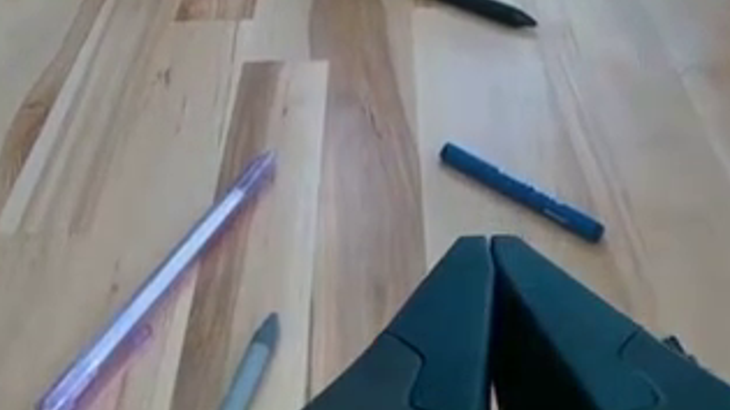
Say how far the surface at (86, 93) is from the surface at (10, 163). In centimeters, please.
Close to 5.2cm.
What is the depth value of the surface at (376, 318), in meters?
0.277m, roughly.
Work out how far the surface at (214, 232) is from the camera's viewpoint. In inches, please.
I'd say 12.0in.
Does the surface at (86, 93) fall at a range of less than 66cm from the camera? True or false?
true
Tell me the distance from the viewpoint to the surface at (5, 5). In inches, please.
I'd say 17.0in.
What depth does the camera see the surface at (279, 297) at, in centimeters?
28.6cm or so.
